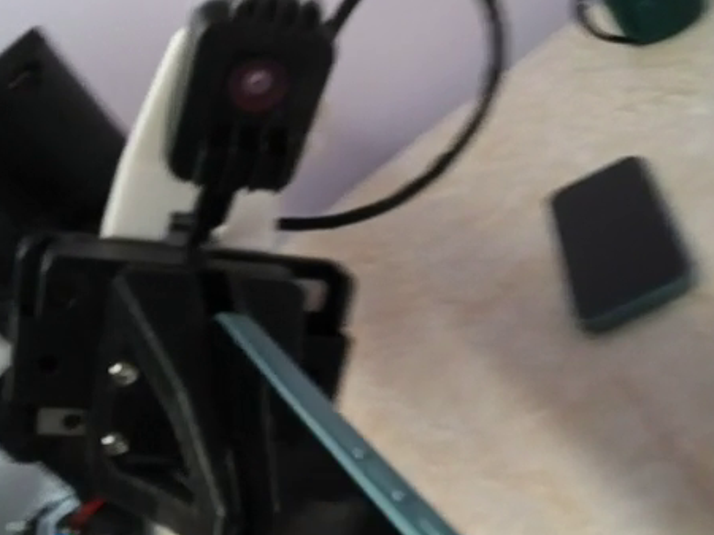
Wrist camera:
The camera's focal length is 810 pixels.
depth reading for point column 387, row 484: 12.1 centimetres
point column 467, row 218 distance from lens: 61.3 centimetres
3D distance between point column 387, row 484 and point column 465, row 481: 31.1 centimetres
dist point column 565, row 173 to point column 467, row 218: 8.3 centimetres
